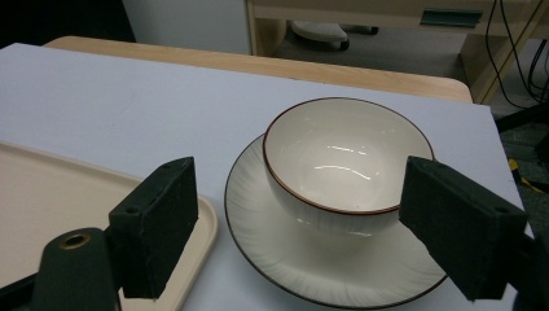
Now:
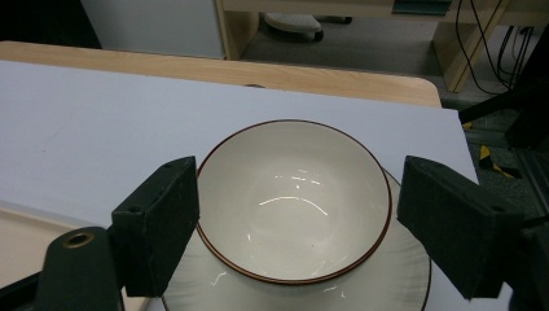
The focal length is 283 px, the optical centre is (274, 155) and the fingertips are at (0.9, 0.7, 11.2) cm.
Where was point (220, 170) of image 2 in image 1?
[281, 136]
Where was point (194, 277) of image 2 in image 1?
[255, 227]
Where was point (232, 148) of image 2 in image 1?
[292, 118]
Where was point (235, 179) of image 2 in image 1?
[292, 145]
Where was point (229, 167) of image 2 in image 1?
[288, 134]
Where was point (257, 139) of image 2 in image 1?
[312, 112]
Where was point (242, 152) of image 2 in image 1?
[300, 122]
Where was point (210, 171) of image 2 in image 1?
[274, 136]
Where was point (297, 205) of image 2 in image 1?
[342, 173]
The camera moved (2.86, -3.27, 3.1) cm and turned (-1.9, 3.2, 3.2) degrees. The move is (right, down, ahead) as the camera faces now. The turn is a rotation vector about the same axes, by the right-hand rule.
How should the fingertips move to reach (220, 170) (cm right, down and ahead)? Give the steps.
In image 1: (281, 136)
Lens distortion: small
Corrected for the turn = (281, 136) rotated by (1.9, -3.2, -3.2) degrees = (264, 127)
Shift in x = 264 − 220 = 44 px
Pixels from centre = 264 − 274 = -10 px
Depth = (focal length × move right − pixels from centre × move ahead) / shift = (283 × 2.86 − (-10) × 3.1) / 44 = (809.38 − (-31)) / 44 = 840.38 / 44 = 19.1 cm
Right of the camera = (x − centre x) × depth / focal length = (220 − 274) × 19.1 / 283 = -3.6 cm
Down from the camera = (y − centre y) × depth / focal length = (170 − 155) × 19.1 / 283 = 1.0 cm
Offset = (right, down, depth) − fingertips = (-3.6, 1.0, 19.1) − (0.9, 0.7, 11.2) = (-4.5, 0.3, 7.9) cm
Is that point where the fingertips would close? no
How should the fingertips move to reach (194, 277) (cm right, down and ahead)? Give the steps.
In image 1: (255, 227)
Lens distortion: small
Corrected for the turn = (255, 227) rotated by (1.9, -3.2, -3.2) degrees = (243, 219)
Shift in y = 219 − 277 = -58 px
Pixels from centre = 219 − 155 = 64 px
Depth = (focal length × move down − pixels from centre × move ahead) / shift = (283 × (-3.27) − 64 × 3.1) / (-58) = (-925.41 − 198.4) / (-58) = -1123.81 / (-58) = 19.4 cm
Right of the camera ≈ -5.5 cm
Down from the camera ≈ 8.5 cm
Offset = (right, down, depth) − fingertips = (-5.5, 8.5, 19.4) − (0.9, 0.7, 11.2) = (-6.4, 7.8, 8.2) cm
Is that point where the fingertips would close? no
